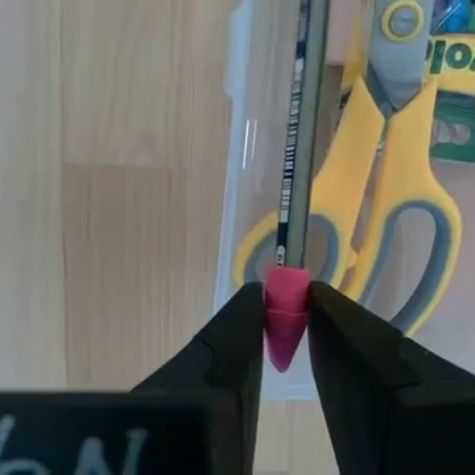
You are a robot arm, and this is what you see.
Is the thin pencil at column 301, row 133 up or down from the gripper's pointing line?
up
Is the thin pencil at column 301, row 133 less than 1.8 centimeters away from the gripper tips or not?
no
